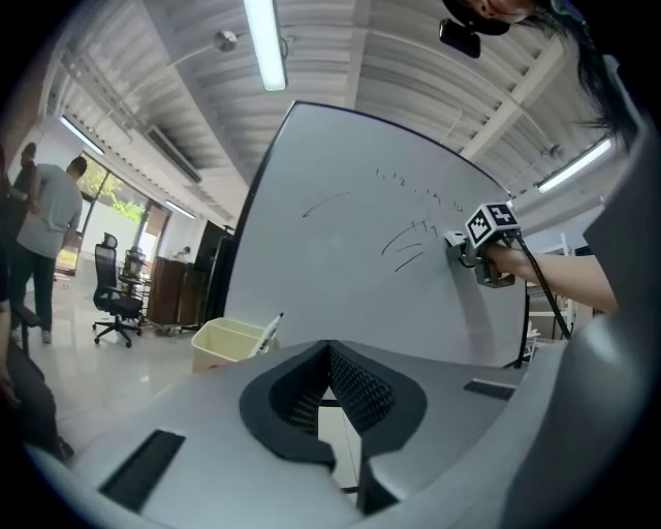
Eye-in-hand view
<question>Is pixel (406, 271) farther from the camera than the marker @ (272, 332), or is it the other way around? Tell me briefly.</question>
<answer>Pixel (406, 271), I'd say.</answer>
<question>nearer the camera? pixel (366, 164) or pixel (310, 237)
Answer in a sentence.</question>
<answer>The nearer one is pixel (310, 237).</answer>
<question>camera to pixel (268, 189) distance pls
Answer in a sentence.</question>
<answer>It's about 13.3 in away.</answer>
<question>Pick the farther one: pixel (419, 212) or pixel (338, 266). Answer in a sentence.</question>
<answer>Pixel (419, 212) sits farther back.</answer>
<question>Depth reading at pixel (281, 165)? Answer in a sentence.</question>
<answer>The camera is 14.0 in from pixel (281, 165).</answer>
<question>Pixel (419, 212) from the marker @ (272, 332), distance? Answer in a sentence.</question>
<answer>My estimate is 18.1 in.</answer>
